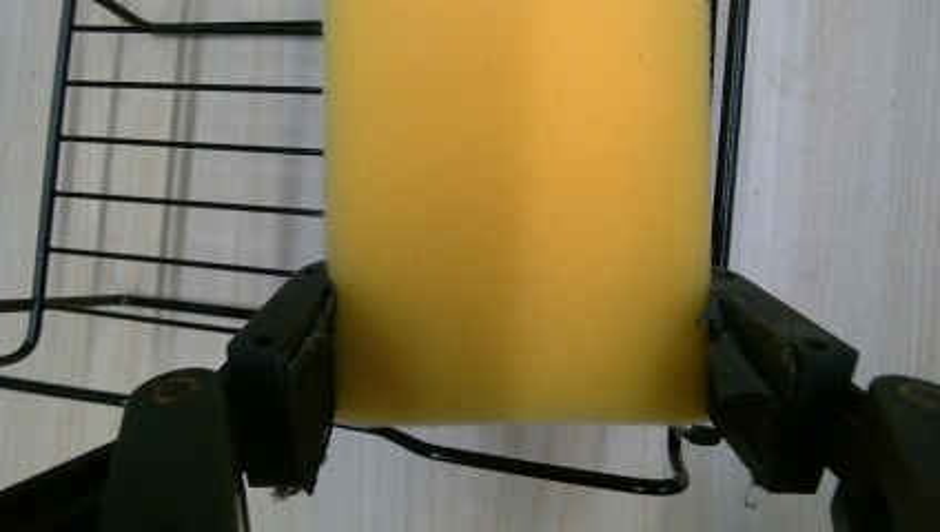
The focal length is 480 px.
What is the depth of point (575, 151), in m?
0.083
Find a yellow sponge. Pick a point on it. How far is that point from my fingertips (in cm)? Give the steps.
Where the fingertips would meet: pixel (511, 298), depth: about 11.4 cm
Yellow sponge: pixel (517, 107), depth: about 8.3 cm
Ahead = object depth - fingertip depth = 8.3 - 11.4 = -3.1 cm
Right of the fingertips: about -0.1 cm
Down from the fingertips: about -3.5 cm
Total distance = sqrt(ahead^2 + right^2 + down^2) = sqrt((-3.1)^2 + (-0.1)^2 + (-3.5)^2) = 4.7 cm
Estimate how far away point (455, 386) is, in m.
0.087
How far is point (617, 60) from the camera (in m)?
0.082
